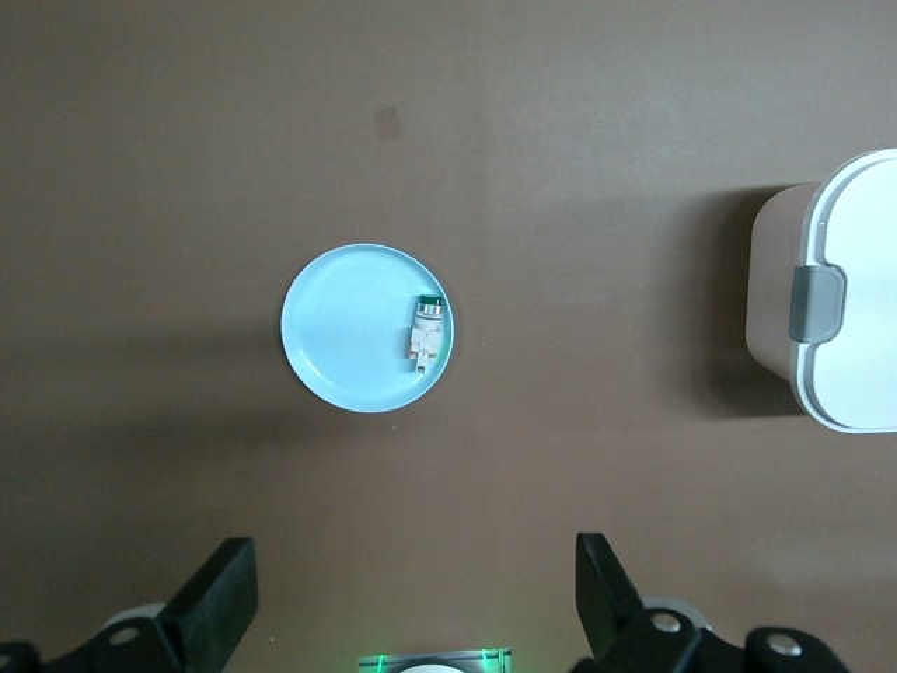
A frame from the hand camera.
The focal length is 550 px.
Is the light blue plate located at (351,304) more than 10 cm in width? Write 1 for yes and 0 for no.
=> 1
